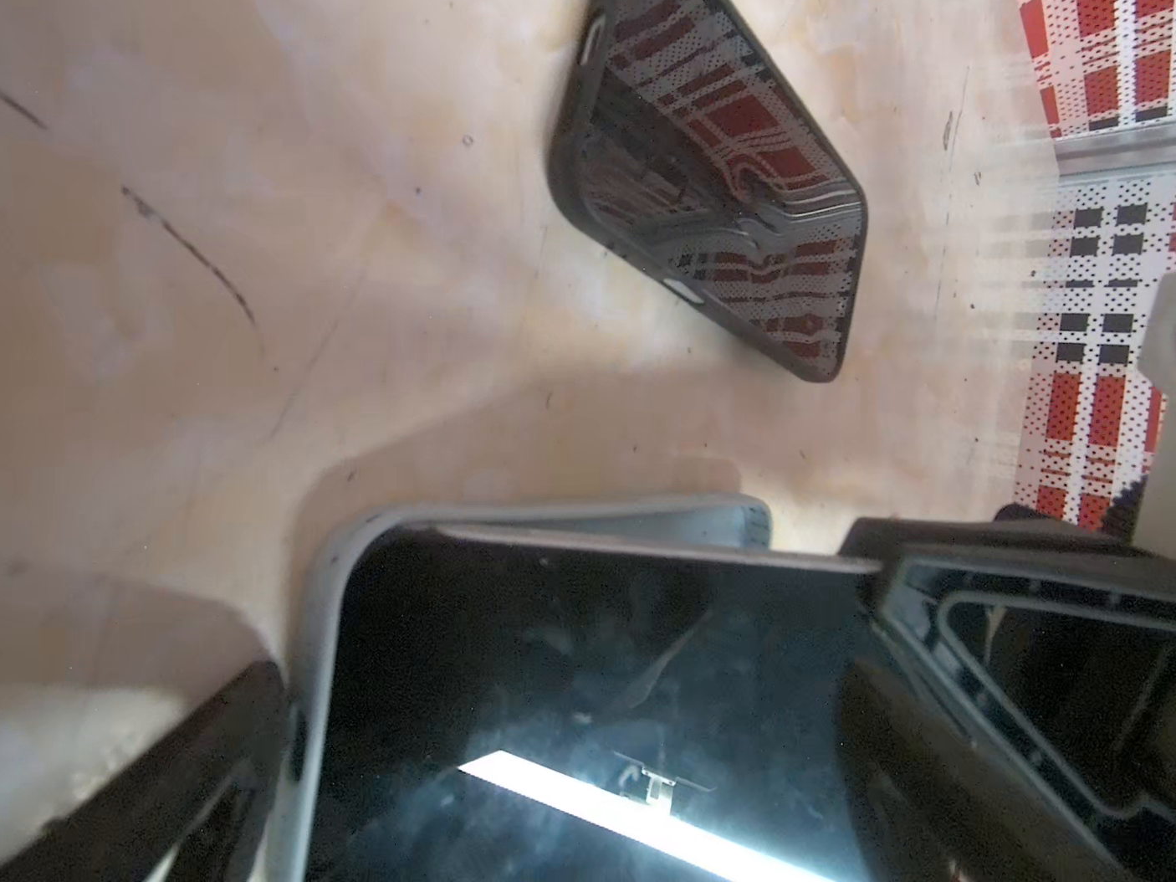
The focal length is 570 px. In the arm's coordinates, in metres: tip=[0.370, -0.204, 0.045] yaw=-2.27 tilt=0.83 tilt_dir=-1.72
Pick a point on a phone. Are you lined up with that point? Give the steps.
Phone: pixel (700, 176)
Where the gripper would land if it went straight down: (483, 653)
Gap right in the picture: about 0.074 m
Gap up in the picture: about 0.096 m
Picture right, in the arm's axes = (cos(yaw), sin(yaw)) = (cos(-2.27), sin(-2.27)) = (-0.644, -0.765)
Picture up, in the arm's axes = (-sin(yaw), cos(yaw)) = (0.765, -0.644)
Move = gap right * picture right + gap up * picture up = 0.074 * (-0.644, -0.765) + 0.096 * (0.765, -0.644) = (0.026, -0.118) m
Goal = tip + move = (0.370, -0.204) + (0.026, -0.118) = (0.396, -0.322) m
Length of the move = sqrt(0.026^2 + (-0.118)^2) = 0.121 m
Lined up (within 0.02 m)? 0.121 >= 0.02, so no
